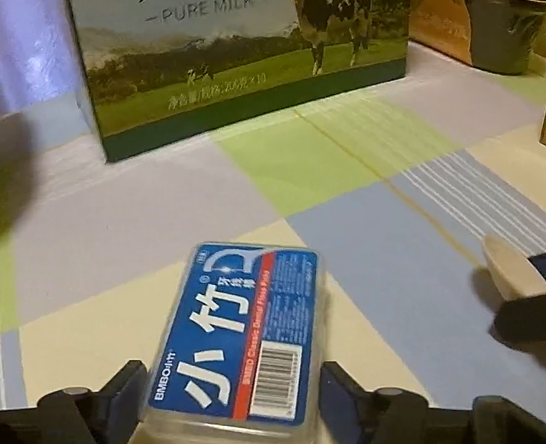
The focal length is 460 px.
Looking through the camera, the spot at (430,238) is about 233 mm away.
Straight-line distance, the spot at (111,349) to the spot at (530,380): 179 mm.
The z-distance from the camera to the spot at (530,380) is 164 mm.
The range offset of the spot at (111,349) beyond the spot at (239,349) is 44 mm.
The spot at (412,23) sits 483 mm from the camera.
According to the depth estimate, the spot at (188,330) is 145 mm from the camera.
